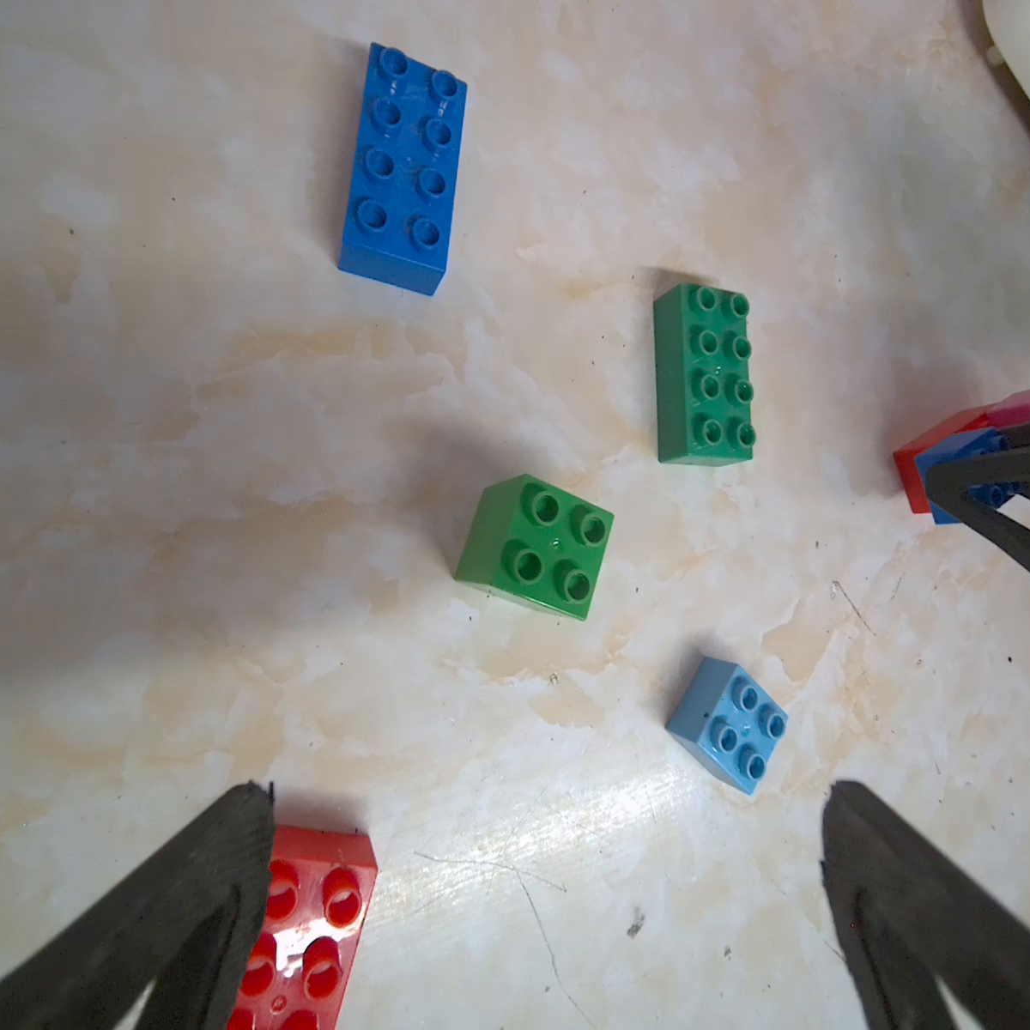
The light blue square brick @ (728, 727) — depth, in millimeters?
202 mm

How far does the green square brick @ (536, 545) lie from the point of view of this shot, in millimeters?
163 mm

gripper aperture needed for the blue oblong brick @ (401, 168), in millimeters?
32 mm

